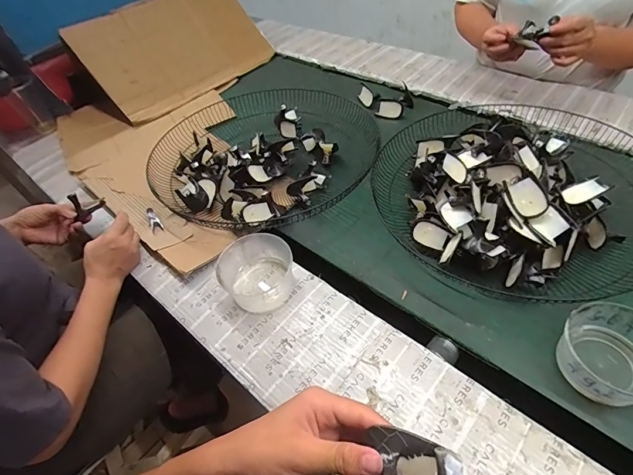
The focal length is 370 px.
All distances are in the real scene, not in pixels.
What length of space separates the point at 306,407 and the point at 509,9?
1.030 meters

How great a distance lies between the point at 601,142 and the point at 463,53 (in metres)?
1.070

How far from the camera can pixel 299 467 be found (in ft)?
0.897

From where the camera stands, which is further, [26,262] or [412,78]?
[412,78]

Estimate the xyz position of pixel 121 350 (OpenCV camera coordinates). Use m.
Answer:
(-0.327, 0.190, 0.620)

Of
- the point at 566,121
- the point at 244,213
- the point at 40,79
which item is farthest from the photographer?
the point at 40,79

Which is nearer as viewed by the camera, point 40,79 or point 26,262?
point 26,262

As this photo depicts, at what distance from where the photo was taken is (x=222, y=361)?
54.4 cm

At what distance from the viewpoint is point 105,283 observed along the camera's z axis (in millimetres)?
638

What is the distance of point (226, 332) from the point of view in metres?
0.569

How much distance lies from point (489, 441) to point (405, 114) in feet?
2.437

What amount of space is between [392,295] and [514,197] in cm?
23.6

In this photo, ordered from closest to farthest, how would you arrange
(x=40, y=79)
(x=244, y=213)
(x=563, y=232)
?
(x=563, y=232) < (x=244, y=213) < (x=40, y=79)

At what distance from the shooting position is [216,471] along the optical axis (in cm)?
29.3

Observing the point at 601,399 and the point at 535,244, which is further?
the point at 535,244

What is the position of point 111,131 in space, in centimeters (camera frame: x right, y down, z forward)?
(-59.3, -30.7, 106.6)

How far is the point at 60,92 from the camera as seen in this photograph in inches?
47.39

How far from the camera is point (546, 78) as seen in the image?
930 mm

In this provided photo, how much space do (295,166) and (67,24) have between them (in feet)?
2.988

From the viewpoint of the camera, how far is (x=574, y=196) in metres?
0.573

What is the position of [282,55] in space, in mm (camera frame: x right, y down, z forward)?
(-113, -611, 1239)

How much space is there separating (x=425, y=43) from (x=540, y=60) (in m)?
1.094

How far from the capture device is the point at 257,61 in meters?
1.256
